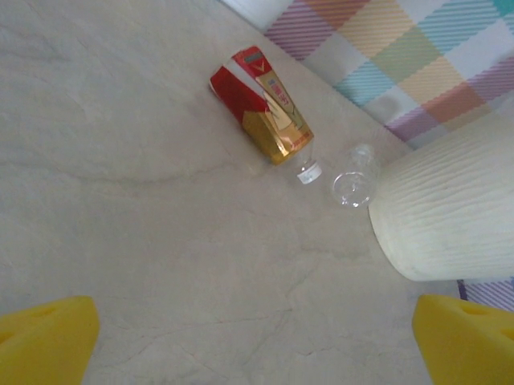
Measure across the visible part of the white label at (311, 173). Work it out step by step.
Actual size ≈ 3.0 cm
Opposite edges: (300, 181), (319, 168)
Size in the image = sqrt((319 - 300)^2 + (181 - 168)^2) = 23 px
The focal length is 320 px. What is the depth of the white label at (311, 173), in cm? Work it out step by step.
Distance = focal length * actual size / size in the image = 320 * 3.0 / 23 = 41.7 cm
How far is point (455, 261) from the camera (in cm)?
45.1
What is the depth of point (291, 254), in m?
0.394
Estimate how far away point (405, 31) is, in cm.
50.7
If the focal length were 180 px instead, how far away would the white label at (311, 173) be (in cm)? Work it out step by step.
Distance = focal length * actual size / size in the image = 180 * 3.0 / 23 = 23.5 cm
